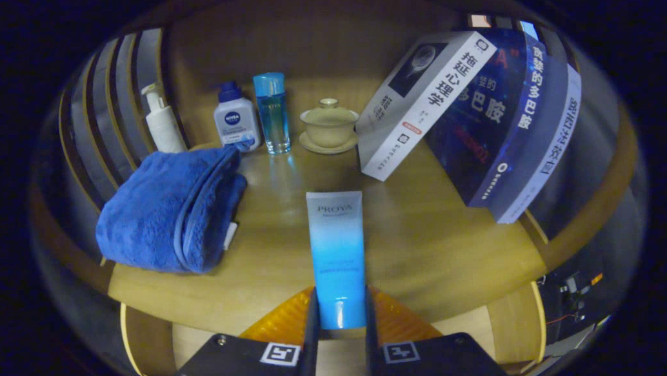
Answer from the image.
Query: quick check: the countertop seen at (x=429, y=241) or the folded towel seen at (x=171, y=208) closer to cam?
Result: The folded towel is closer to the camera.
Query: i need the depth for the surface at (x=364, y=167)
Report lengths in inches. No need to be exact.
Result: Maybe 10 inches.
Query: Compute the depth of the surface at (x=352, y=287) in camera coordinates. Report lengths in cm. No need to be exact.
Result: Roughly 13 centimetres.
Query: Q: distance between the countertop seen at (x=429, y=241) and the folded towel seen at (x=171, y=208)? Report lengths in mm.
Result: 241 millimetres or so.
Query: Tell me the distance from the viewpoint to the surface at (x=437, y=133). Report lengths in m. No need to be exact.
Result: The depth is 0.30 metres.
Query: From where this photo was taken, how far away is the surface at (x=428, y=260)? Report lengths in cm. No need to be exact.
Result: Approximately 17 centimetres.
